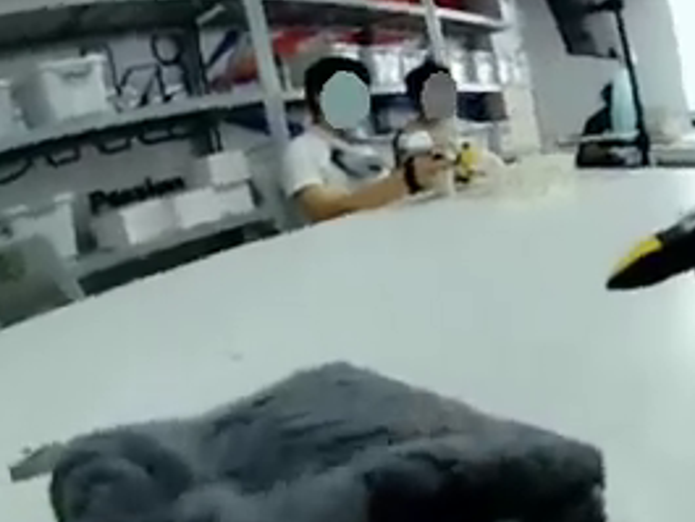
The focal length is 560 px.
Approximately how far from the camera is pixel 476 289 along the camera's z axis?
1.994 ft

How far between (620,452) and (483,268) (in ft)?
1.437

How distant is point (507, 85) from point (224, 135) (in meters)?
2.963

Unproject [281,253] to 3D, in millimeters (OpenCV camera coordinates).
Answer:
(-124, -16, 1040)

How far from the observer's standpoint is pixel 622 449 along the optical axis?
10.60 inches

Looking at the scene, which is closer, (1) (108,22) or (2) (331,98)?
(2) (331,98)

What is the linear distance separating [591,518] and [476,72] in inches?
176.72

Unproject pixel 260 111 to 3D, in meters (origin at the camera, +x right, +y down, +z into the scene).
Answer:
(-0.498, -0.902, 3.174)

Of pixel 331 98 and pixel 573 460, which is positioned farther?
pixel 331 98

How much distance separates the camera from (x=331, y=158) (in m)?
1.736

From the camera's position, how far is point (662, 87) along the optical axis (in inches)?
189.14

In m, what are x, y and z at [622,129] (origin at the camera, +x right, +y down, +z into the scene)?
(1.078, -0.540, 1.917)

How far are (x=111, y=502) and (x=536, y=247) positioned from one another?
2.283 feet

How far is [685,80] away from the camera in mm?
4590

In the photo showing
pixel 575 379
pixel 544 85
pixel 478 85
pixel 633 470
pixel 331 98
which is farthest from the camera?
pixel 544 85

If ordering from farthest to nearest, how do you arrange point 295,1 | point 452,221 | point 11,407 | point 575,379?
point 295,1
point 452,221
point 11,407
point 575,379

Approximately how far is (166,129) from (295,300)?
247.0 cm

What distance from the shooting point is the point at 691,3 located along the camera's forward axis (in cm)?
429.6

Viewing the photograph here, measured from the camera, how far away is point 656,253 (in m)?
0.325

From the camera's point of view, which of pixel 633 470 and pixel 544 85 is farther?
pixel 544 85

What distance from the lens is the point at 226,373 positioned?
1.551 ft

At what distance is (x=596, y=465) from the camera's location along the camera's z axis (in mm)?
187

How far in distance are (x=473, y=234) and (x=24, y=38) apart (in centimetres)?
231.6
